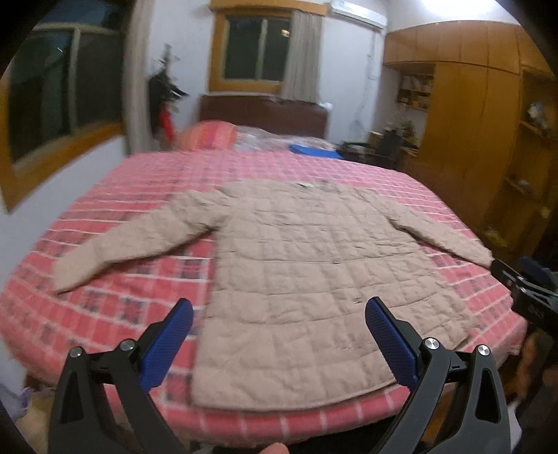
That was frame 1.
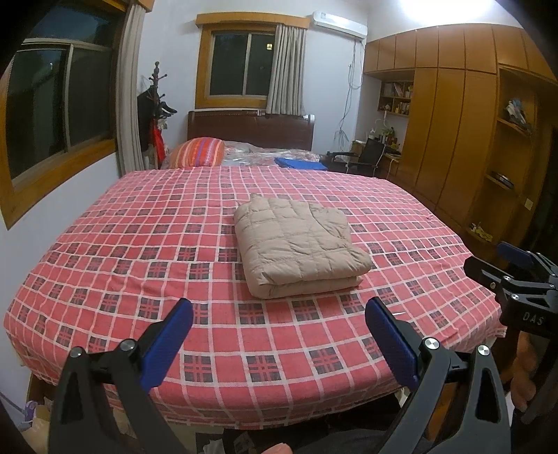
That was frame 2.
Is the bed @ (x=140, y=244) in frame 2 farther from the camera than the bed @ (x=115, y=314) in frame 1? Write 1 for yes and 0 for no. 1
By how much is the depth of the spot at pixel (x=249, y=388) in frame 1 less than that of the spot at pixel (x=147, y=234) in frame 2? 30.4 cm
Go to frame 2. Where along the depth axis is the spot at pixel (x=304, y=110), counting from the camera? 268.9 cm
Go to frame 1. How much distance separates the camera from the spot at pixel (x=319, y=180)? 69.0 cm
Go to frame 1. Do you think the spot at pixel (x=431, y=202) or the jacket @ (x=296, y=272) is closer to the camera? The jacket @ (x=296, y=272)
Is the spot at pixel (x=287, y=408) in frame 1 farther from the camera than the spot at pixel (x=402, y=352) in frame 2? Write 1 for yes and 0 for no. 1
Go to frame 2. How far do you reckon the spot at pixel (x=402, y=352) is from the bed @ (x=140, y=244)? 55.3 cm
